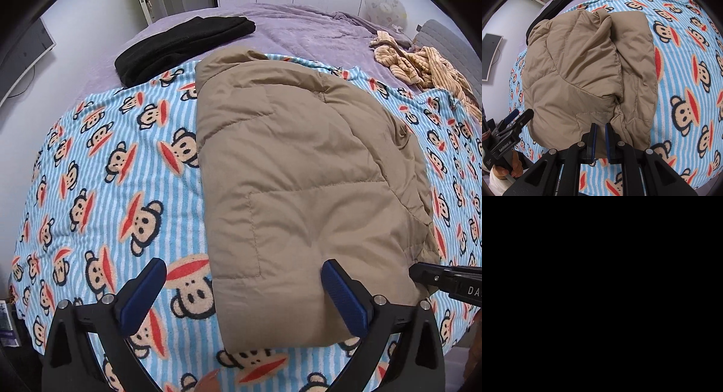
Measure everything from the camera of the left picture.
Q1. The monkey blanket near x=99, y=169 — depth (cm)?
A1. 26.6 cm

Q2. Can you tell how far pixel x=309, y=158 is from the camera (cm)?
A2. 14.2 cm

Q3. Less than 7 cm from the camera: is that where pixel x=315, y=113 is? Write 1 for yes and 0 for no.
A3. 0

